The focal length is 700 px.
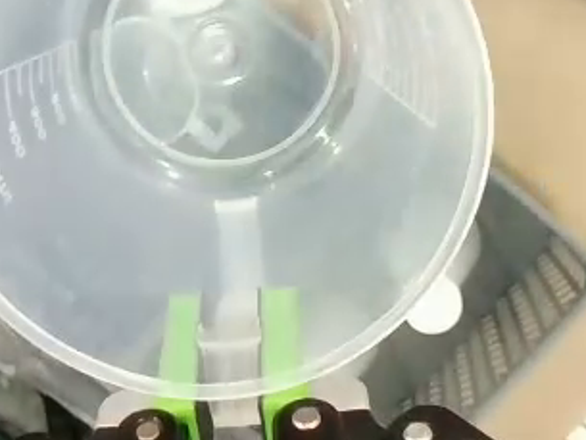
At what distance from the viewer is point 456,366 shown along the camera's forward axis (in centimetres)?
57.3

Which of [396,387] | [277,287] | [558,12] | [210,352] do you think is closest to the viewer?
[210,352]

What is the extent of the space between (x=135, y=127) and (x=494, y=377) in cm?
39.0

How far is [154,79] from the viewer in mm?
183

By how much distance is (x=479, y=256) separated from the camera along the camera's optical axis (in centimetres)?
57.8

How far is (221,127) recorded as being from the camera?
0.623ft

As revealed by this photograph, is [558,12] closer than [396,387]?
Yes

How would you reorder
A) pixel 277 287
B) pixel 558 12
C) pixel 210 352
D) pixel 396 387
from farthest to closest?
1. pixel 396 387
2. pixel 558 12
3. pixel 277 287
4. pixel 210 352

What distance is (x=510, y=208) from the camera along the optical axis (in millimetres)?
565

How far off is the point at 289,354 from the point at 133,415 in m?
0.030

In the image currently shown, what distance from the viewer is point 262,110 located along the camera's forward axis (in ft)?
0.624

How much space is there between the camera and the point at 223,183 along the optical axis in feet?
0.626

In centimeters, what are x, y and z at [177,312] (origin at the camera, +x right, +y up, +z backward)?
(-2.3, -1.9, -14.0)

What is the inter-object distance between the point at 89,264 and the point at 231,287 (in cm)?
3.2

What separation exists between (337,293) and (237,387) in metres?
0.032

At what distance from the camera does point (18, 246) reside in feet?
0.399

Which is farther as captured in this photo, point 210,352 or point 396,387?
point 396,387

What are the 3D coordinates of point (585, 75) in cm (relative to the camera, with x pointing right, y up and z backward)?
(24.2, 11.0, -53.1)

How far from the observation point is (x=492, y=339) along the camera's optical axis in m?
0.547

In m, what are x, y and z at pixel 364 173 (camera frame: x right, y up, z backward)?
(0.017, 0.011, -0.163)

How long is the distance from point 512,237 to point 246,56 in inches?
17.24

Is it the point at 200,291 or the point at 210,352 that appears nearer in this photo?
the point at 210,352

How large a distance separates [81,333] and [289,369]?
0.123 feet
